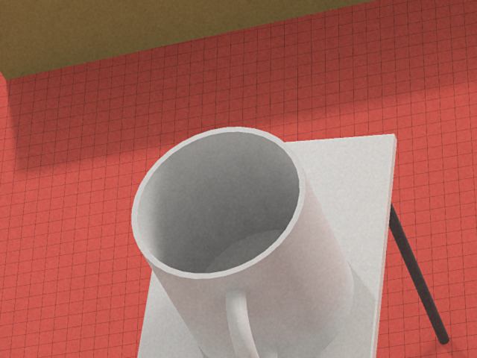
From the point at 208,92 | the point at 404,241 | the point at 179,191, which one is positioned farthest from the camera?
the point at 208,92

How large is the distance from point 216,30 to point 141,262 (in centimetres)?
18.8

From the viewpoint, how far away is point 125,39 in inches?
58.82

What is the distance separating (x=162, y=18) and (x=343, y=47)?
12.8cm

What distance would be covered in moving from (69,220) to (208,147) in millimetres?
374

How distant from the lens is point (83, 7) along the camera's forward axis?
1.465 m

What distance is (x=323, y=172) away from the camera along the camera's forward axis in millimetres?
1154

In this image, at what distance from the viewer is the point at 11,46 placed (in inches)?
58.94

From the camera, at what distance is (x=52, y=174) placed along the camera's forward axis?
4.800ft

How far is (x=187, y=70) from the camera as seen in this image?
1481 millimetres

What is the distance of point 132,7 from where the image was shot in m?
1.466

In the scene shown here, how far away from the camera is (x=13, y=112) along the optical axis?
1507 mm

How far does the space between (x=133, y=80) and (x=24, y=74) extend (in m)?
0.085

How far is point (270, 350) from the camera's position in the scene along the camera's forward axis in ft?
3.498

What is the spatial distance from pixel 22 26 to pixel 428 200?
320 mm

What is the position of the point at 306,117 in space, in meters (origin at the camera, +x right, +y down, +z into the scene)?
(0.045, -0.041, 1.425)

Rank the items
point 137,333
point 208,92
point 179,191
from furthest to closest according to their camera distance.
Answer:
point 208,92, point 137,333, point 179,191

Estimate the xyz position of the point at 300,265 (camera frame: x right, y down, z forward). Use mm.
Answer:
(30, 42, 1039)

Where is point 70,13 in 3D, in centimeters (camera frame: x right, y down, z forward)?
(-11.6, -11.4, 147.0)

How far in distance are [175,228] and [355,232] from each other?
3.85 inches

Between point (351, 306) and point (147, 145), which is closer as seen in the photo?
point (351, 306)

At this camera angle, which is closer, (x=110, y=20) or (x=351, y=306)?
(x=351, y=306)

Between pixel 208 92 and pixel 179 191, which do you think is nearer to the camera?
pixel 179 191
